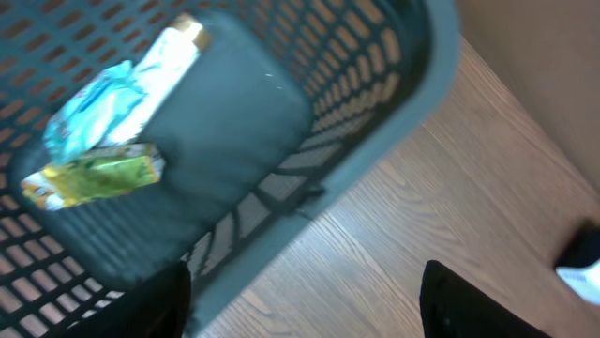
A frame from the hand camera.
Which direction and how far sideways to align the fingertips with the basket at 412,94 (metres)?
0.070 metres right
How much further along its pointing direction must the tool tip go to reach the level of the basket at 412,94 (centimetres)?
12.0 centimetres
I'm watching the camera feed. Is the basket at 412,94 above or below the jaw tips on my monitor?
above
